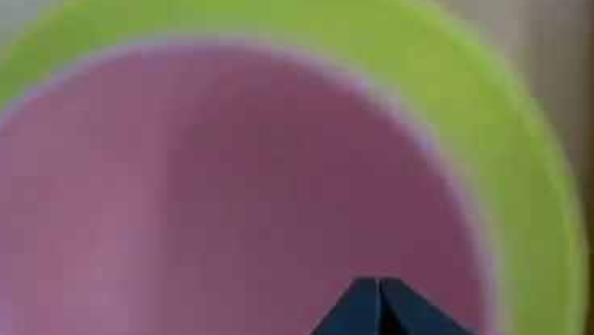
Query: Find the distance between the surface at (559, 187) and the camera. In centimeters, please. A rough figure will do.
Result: It's about 20 centimeters away.
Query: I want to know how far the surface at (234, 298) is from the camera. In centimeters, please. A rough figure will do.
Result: Somewhere near 20 centimeters.
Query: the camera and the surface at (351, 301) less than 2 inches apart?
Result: No
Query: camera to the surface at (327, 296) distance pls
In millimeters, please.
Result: Estimated at 199 millimeters.
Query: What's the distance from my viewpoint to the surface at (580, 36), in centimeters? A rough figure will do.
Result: Maybe 21 centimeters.
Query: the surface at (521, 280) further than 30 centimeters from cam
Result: No
